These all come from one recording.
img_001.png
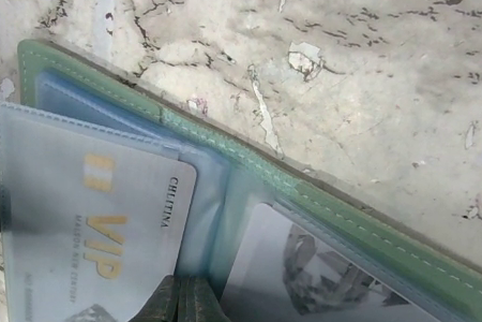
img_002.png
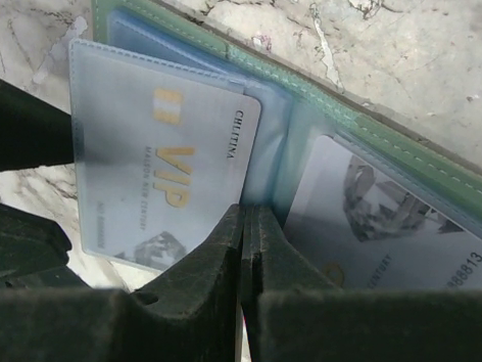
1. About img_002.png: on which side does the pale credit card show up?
left
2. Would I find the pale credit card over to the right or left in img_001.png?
left
